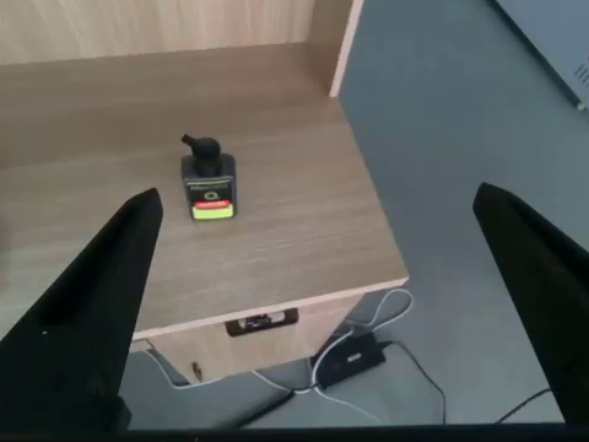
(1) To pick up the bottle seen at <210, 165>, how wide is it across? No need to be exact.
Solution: About 6cm
